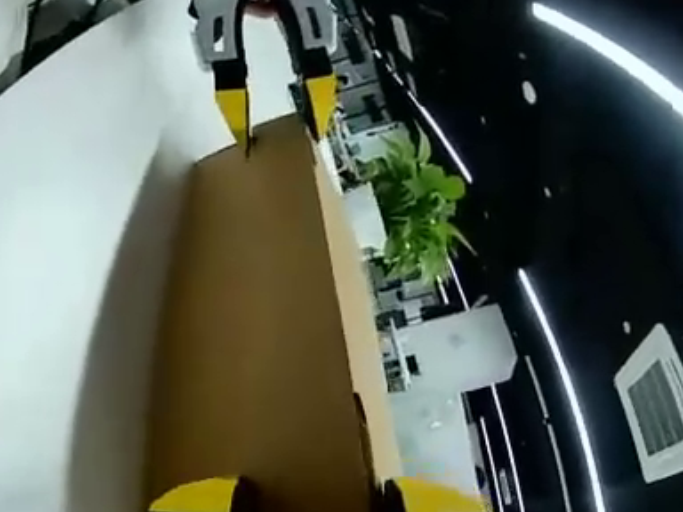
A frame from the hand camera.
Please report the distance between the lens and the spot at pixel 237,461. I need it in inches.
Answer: 4.5 inches
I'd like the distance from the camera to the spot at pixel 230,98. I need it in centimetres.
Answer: 22.9 centimetres
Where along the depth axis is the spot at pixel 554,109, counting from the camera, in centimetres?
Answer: 267.7 centimetres
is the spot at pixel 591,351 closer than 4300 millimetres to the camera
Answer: yes
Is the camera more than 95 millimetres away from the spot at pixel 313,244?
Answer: yes
